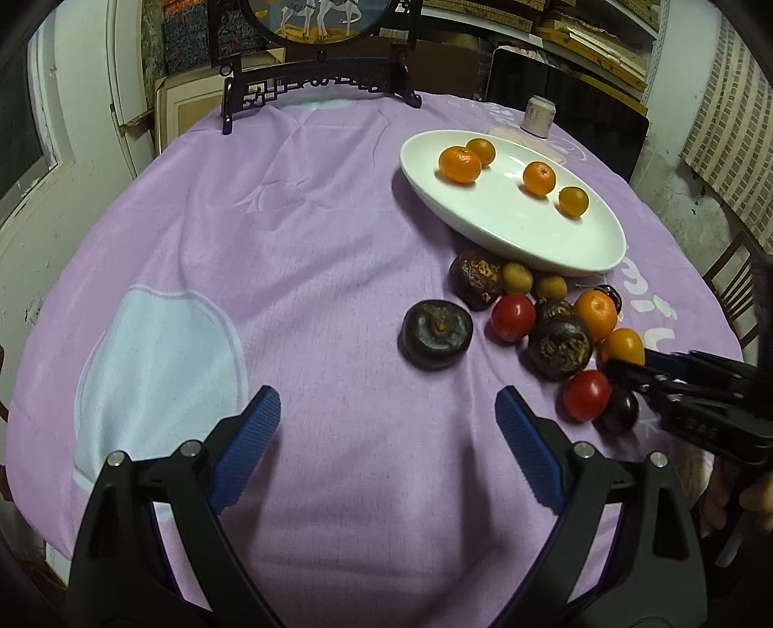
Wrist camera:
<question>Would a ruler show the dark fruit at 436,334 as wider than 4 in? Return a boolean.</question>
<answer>False</answer>
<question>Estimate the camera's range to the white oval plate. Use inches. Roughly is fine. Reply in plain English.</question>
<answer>That's 10 in.</answer>
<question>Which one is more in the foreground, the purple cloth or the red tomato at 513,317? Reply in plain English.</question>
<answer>Going with the purple cloth.</answer>
